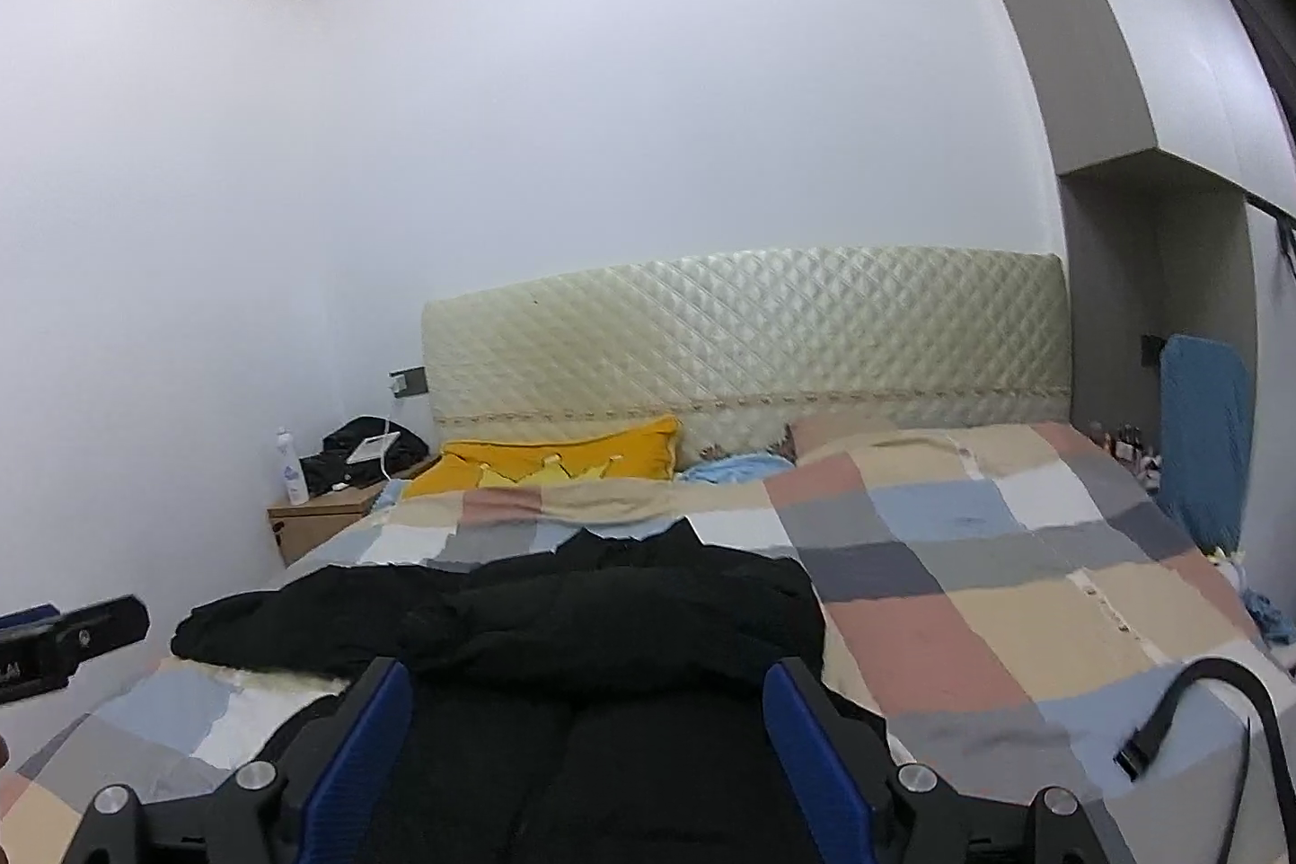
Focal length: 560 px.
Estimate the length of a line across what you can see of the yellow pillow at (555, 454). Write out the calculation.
Actual span ~ 59.2 cm
Opposite edges: (435, 463), (674, 447)
Span in pixels = sqrt((674 - 435)**2 + (463 - 447)**2) = 240 px
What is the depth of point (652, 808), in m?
0.36
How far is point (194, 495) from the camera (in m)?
1.22
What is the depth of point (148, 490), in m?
1.07
